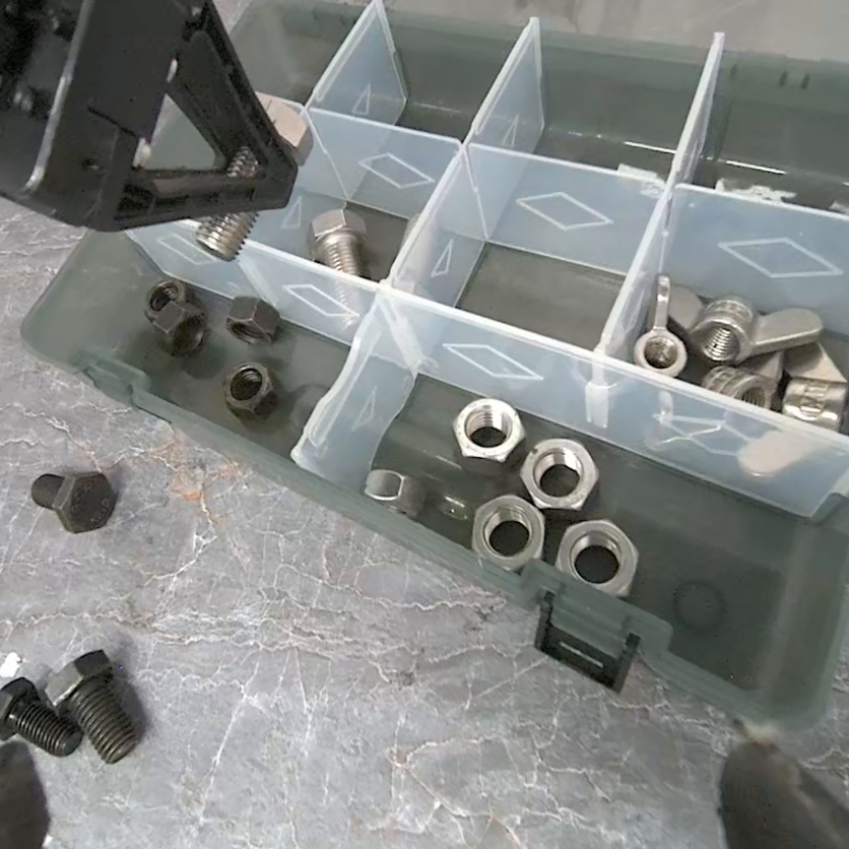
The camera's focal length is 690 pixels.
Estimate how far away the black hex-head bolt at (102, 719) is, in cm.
22.4
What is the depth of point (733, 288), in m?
0.243
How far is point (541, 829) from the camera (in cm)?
20.4
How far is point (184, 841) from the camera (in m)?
0.229
